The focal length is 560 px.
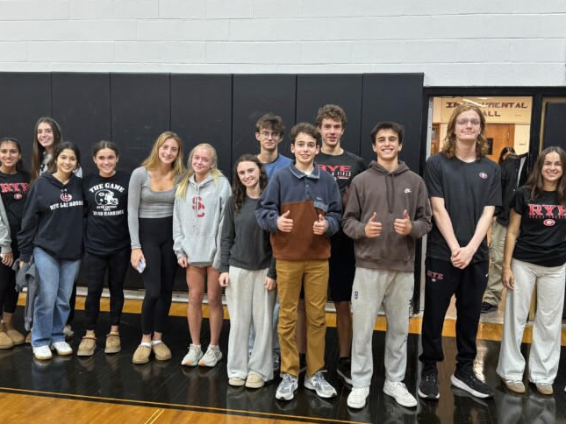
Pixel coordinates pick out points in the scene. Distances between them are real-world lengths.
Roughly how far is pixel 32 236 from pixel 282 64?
264 cm

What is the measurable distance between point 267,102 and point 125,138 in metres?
1.42

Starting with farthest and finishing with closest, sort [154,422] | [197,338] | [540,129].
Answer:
[540,129] > [197,338] > [154,422]

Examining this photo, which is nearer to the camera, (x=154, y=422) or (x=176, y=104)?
(x=154, y=422)

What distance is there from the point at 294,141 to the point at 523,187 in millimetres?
1474

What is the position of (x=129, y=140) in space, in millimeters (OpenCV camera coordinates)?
(-1472, -687, 5401)

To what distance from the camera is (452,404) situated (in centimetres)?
343

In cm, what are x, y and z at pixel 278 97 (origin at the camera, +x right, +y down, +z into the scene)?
(-4, -105, 513)

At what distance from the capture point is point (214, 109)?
525cm

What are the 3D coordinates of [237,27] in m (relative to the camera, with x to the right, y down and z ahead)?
(-0.42, -1.72, 5.23)

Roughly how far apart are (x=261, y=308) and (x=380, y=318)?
1.98 m

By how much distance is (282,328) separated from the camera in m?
3.42

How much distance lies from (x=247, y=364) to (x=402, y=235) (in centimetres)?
131

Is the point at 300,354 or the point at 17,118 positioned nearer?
the point at 300,354

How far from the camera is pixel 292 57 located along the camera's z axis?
518 cm

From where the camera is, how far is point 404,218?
10.4 feet

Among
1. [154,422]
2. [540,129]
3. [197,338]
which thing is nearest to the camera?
[154,422]

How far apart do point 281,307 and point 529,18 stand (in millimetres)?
3402

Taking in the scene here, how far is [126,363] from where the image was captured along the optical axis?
3.99m

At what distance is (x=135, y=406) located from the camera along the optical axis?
3331 millimetres

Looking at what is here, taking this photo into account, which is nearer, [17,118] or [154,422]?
[154,422]

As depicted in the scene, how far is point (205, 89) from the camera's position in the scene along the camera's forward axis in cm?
524

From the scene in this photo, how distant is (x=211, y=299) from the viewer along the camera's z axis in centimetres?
381
